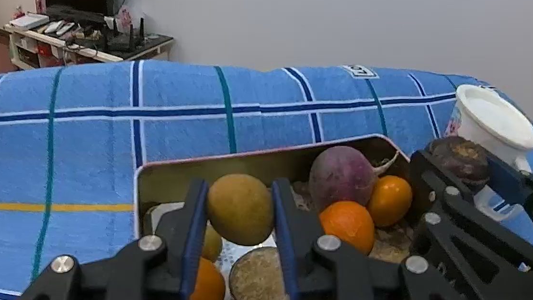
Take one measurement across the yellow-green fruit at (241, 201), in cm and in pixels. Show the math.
Actual size ≈ 2.7 cm
Opposite edges: (241, 173), (241, 245)
Apparent size = 245 − 173 = 72 px
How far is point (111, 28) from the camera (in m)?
1.388
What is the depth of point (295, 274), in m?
0.069
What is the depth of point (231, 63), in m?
1.369
